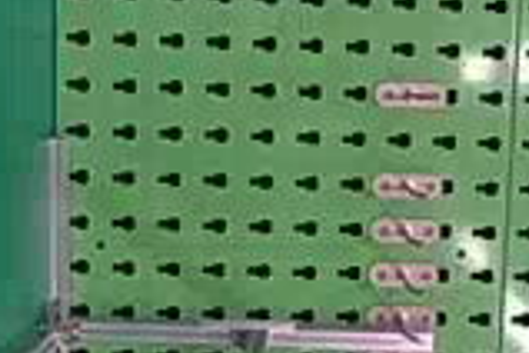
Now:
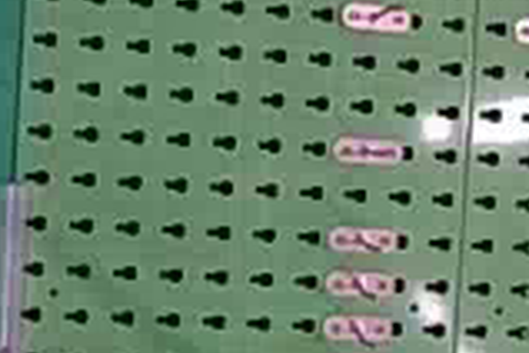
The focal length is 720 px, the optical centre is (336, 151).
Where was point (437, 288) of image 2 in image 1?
[484, 233]
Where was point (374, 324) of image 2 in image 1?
[420, 271]
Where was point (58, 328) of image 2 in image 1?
[106, 279]
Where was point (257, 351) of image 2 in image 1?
[304, 299]
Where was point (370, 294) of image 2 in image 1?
[416, 241]
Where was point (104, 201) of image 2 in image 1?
[145, 153]
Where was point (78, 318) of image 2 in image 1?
[125, 269]
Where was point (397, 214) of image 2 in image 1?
[442, 160]
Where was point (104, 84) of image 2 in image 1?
[140, 34]
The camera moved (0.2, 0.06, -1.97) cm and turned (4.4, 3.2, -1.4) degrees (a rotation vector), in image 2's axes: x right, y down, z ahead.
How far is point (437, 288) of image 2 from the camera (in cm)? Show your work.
In image 1: (484, 233)
Lens distortion: small
Corrected for the turn = (484, 233) rotated by (-4.4, -3.2, 1.4) degrees = (441, 292)
Shift in x = 441 - 437 = 4 px, too small to triangulate
Depth by eye ≈ 83.5 cm
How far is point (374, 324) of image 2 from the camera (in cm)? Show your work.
In image 1: (420, 271)
Lens distortion: small
Corrected for the turn = (420, 271) rotated by (-4.4, -3.2, 1.4) degrees = (377, 330)
Shift in y = 330 - 324 = 6 px, too small to triangulate
Depth by eye ≈ 81.5 cm
